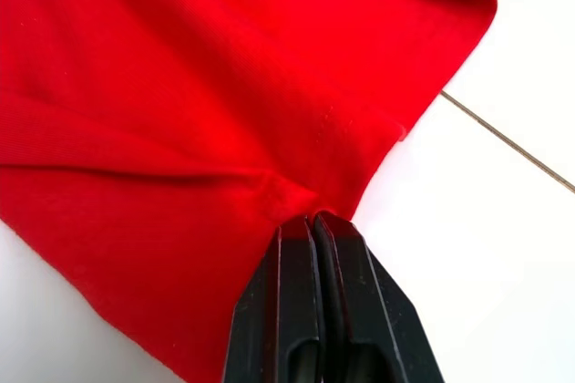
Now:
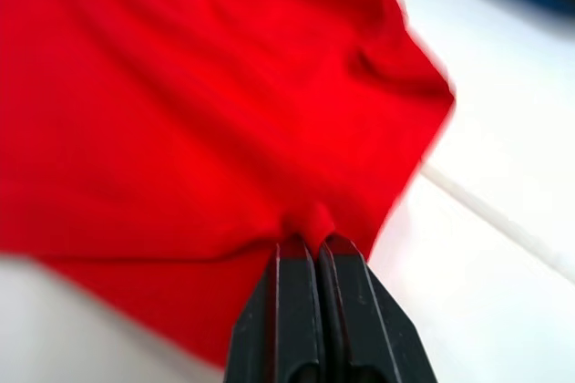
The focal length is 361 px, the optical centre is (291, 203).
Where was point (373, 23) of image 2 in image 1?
out of view
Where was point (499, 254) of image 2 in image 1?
[519, 224]
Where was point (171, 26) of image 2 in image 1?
out of view
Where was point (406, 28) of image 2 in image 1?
out of view
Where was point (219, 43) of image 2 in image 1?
out of view
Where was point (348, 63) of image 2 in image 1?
out of view
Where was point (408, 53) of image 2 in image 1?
out of view
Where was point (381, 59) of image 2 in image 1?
out of view
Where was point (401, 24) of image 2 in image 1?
out of view
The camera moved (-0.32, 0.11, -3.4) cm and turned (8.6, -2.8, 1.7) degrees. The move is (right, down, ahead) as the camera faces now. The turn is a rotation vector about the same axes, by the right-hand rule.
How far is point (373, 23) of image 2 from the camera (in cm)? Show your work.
In image 1: out of view, so can't triangulate
Depth by eye ≈ 22.6 cm
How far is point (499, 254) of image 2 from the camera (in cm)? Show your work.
In image 1: (519, 224)
Lens distortion: small
Without the rotation = (519, 224) rotated by (-8.6, 2.8, -1.7) degrees = (551, 273)
Disparity in x = 551 - 499 = 52 px
Pixels from centre = 551 - 291 = 260 px
Depth = (focal length × move right - pixels from centre × move ahead) / disparity = (361 × (-0.32) - 260 × (-3.4)) / 52 = (-115.52 - (-884)) / 52 = 768.48 / 52 = 14.8 cm
